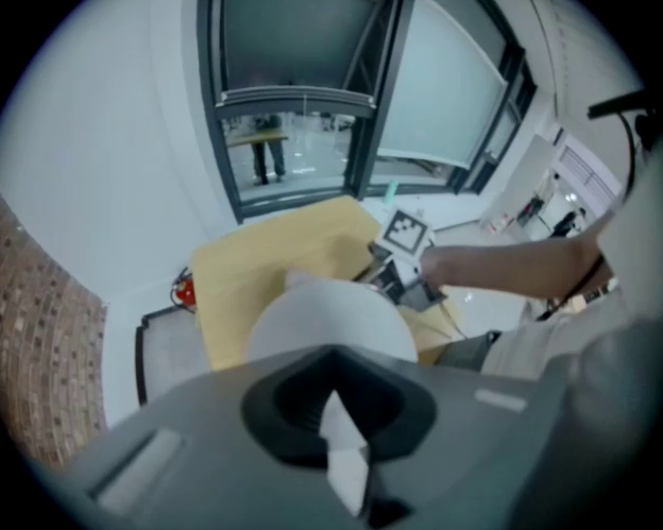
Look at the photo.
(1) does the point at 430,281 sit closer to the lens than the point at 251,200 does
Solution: yes
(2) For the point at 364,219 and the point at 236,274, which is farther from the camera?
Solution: point at 364,219
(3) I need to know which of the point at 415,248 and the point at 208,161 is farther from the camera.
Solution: point at 208,161
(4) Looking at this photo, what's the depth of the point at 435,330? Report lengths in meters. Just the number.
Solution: 0.343
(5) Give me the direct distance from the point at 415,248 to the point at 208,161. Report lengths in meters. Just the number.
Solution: 0.807
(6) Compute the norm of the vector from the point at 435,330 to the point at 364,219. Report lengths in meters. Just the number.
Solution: 0.416
